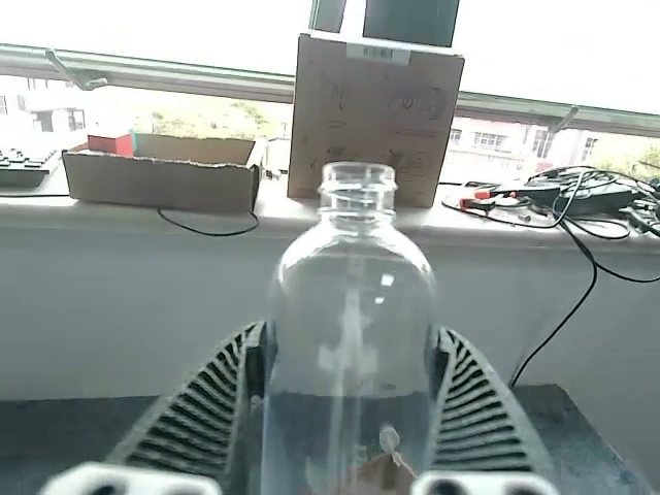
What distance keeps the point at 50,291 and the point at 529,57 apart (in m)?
0.867

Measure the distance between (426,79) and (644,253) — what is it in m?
0.393

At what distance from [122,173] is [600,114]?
2.702ft

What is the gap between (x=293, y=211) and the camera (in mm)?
498

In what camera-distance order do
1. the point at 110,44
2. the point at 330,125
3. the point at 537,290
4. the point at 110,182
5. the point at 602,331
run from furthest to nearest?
the point at 110,44
the point at 602,331
the point at 537,290
the point at 330,125
the point at 110,182

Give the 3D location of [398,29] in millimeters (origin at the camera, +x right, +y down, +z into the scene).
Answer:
(86, -332, 708)

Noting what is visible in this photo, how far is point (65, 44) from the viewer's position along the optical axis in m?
0.739

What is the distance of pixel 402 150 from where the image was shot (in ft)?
1.719

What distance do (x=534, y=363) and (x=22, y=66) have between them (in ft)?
2.866

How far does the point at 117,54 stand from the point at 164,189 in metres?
0.418

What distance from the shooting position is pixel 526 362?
69.2cm

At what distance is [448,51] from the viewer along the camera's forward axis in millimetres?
501

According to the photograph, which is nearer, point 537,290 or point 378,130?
point 378,130

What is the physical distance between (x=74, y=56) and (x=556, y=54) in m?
0.827

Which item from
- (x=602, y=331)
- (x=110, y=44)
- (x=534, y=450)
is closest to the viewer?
(x=534, y=450)

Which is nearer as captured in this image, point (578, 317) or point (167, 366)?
point (167, 366)

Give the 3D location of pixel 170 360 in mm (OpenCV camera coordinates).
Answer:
(-215, 141, 586)

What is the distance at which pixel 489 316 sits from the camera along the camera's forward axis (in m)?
0.643

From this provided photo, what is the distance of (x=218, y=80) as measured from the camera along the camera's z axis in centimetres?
71.8

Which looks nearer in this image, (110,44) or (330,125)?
(330,125)

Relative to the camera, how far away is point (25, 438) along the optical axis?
50.5 centimetres

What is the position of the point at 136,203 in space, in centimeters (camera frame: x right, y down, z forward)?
(-19.9, -4.3, 45.2)

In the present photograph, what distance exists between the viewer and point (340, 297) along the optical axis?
0.362ft
